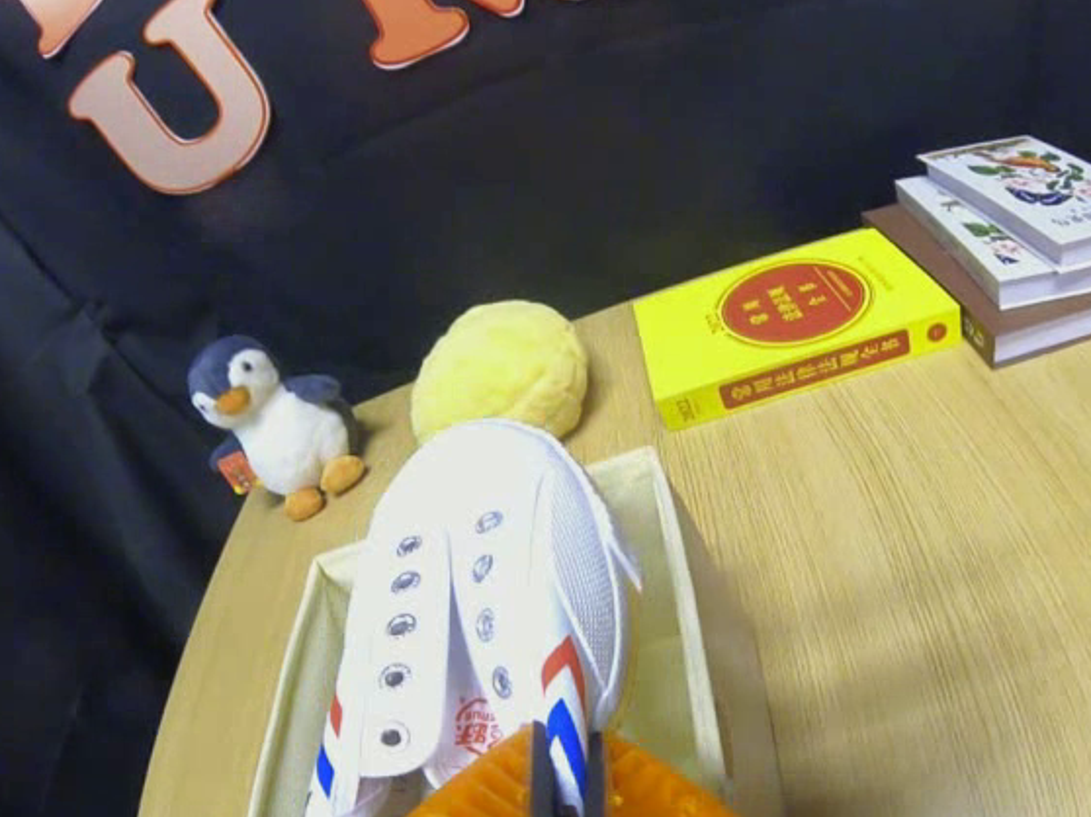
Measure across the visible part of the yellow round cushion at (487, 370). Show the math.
Physical size ≈ 14.3 cm
Edges: (421, 372), (589, 367)
Apparent size = √((589 − 421)² + (372 − 367)²) = 168 px
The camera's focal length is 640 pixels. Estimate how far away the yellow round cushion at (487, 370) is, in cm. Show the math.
Distance = focal length × physical size / apparent size = 640 × 14.3 / 168 = 54.5 cm
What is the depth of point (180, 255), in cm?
76.7
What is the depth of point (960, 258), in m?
0.46
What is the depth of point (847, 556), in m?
0.37
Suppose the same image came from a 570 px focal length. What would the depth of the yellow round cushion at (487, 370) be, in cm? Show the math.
Distance = focal length × physical size / apparent size = 570 × 14.3 / 168 = 48.5 cm
